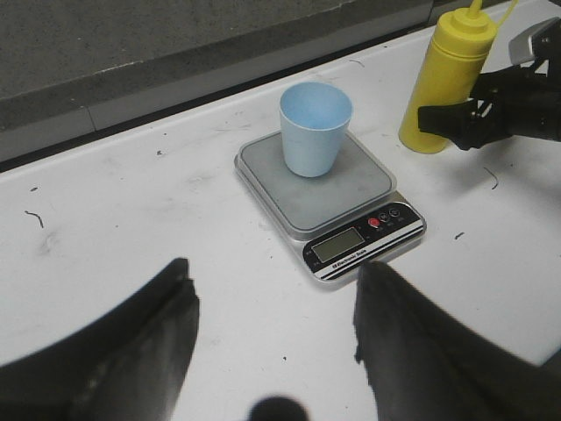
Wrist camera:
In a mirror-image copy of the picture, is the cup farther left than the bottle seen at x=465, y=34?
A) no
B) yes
A) no
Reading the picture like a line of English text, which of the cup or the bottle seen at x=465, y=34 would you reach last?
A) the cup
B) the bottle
B) the bottle
